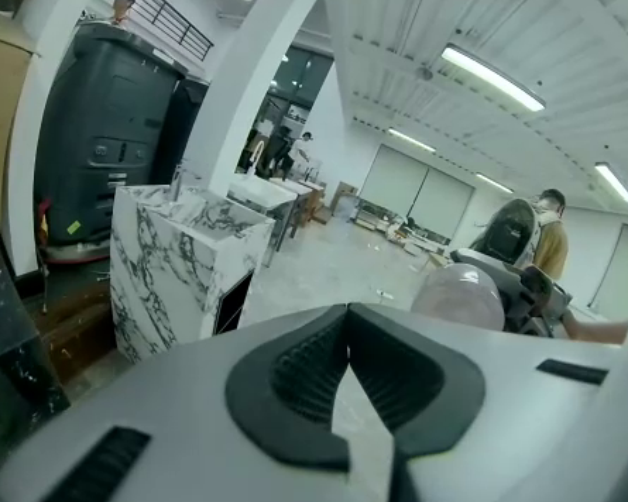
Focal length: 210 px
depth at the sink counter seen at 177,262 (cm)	60.0
